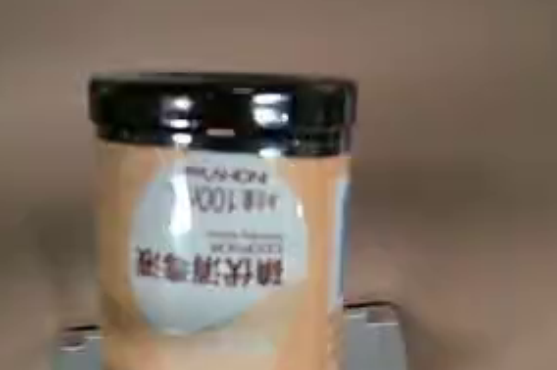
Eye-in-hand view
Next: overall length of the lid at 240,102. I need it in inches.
My estimate is 1.5 inches.

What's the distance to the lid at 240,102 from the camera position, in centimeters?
Depth: 10.5 centimeters.

